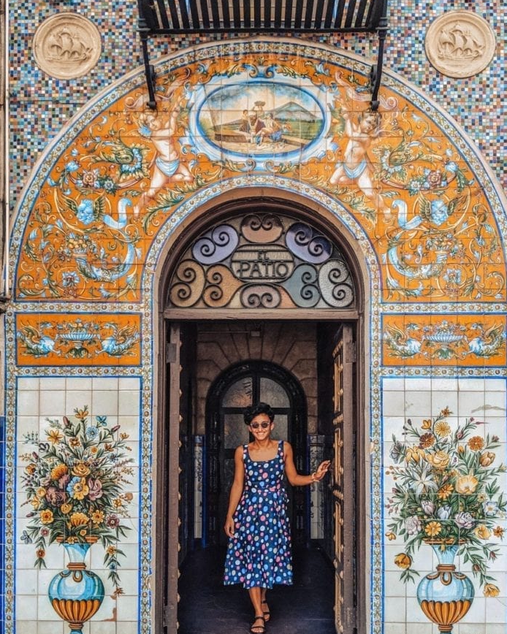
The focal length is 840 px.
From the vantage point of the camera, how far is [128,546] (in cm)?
594

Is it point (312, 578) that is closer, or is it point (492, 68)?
point (492, 68)

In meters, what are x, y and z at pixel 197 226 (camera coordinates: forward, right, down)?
(6.27, -0.41, -0.67)

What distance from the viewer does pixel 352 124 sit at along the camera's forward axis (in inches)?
243

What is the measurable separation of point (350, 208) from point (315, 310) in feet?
2.64

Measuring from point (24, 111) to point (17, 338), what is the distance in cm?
166

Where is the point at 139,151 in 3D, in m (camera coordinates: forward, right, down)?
(6.18, -0.83, -1.20)

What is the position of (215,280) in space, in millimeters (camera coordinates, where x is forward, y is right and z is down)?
(6372, -289, -278)

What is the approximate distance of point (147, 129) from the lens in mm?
6190

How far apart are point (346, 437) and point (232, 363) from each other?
4.65m

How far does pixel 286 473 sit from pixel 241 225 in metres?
2.13

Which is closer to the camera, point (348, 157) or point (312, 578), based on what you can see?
point (348, 157)

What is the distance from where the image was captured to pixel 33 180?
20.2 ft

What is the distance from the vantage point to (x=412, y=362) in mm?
6008

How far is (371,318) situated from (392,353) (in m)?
0.29

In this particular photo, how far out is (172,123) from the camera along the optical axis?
619 centimetres

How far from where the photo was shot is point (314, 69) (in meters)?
6.21

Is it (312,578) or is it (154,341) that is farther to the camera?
(312,578)

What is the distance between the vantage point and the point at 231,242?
252 inches

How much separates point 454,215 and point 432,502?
2060 millimetres

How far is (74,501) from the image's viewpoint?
5986 millimetres
